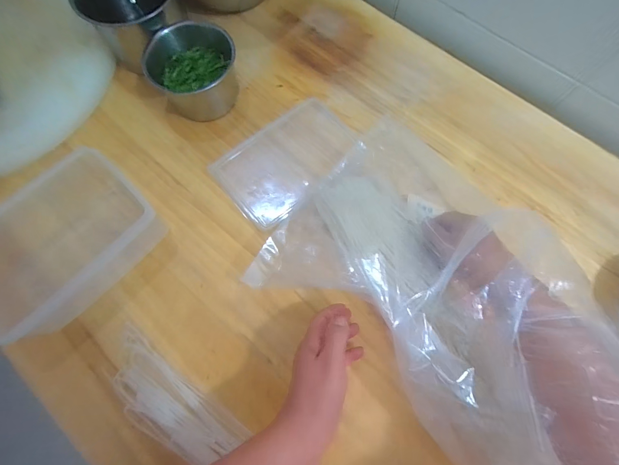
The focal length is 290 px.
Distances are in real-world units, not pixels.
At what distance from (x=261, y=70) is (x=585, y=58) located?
476 millimetres

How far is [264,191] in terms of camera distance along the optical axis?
44.8 centimetres

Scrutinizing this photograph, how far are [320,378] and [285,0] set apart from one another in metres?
0.627

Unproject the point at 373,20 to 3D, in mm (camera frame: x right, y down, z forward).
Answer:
(117, -387, 533)

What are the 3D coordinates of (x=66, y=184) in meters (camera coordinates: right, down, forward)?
(-0.339, -0.067, 0.408)

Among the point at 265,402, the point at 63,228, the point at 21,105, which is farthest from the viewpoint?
the point at 21,105

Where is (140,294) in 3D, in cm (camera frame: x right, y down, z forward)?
(-23.4, 8.6, 40.6)

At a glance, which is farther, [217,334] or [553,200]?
[553,200]

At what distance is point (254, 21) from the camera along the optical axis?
53.3cm

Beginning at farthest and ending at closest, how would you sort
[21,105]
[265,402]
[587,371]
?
[21,105] > [265,402] > [587,371]

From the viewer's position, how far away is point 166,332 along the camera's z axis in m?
0.393

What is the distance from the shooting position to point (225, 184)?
0.452m

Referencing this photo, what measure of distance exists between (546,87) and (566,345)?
0.426 m

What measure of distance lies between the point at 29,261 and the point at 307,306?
0.381 metres

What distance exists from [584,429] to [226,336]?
36.2cm

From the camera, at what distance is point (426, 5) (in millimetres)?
501

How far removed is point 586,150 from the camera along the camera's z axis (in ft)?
1.479

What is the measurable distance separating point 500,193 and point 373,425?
0.371 meters

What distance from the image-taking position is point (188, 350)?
1.270 feet

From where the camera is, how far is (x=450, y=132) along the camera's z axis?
18.45 inches

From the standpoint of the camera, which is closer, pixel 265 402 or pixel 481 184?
pixel 265 402

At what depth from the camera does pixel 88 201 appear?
1.405 feet

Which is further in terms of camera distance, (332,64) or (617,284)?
(332,64)
